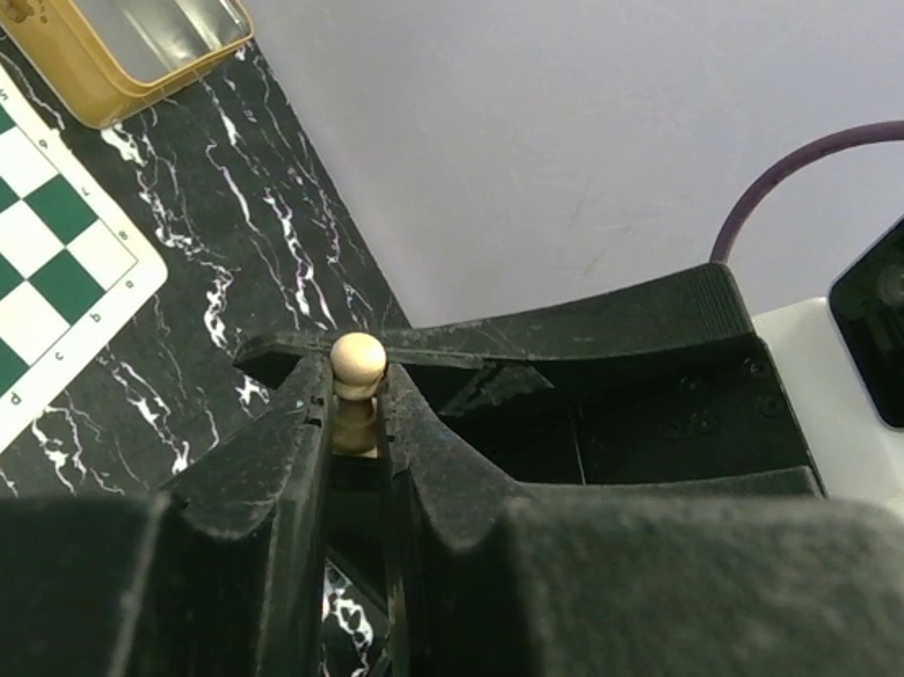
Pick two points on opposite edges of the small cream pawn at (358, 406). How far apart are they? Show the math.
Physical size ≈ 2.4 cm
Edge pixels: (358, 333), (358, 454)
Size in the image = 454 − 333 = 121 px
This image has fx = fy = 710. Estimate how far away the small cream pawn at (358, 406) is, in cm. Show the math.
Distance from the camera = focal length × physical size ÷ size in the image = 710 × 2.4 ÷ 121 = 14.1 cm
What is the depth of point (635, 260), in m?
0.640
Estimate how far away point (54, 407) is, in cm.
38.6
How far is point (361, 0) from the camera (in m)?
0.668
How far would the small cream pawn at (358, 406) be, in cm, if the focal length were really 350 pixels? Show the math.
Distance from the camera = focal length × physical size ÷ size in the image = 350 × 2.4 ÷ 121 = 6.9 cm
